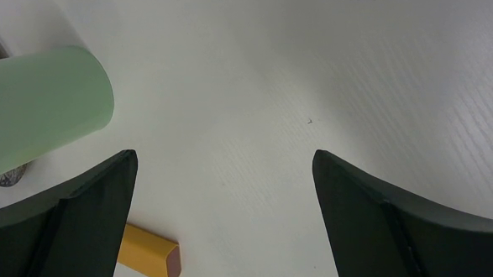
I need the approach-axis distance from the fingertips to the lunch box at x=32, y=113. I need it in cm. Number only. 10.8
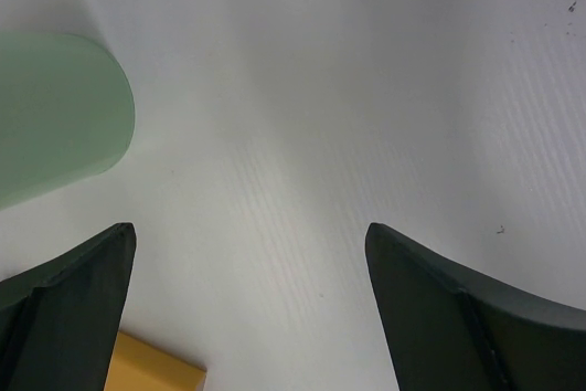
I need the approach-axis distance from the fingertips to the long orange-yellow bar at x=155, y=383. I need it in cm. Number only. 1.1
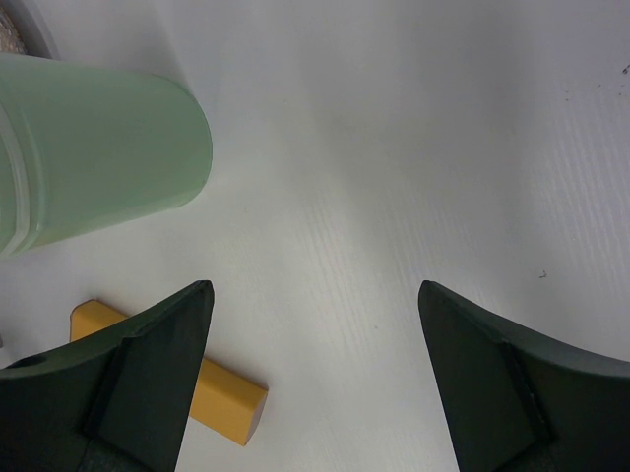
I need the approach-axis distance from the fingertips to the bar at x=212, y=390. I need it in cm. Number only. 3.2
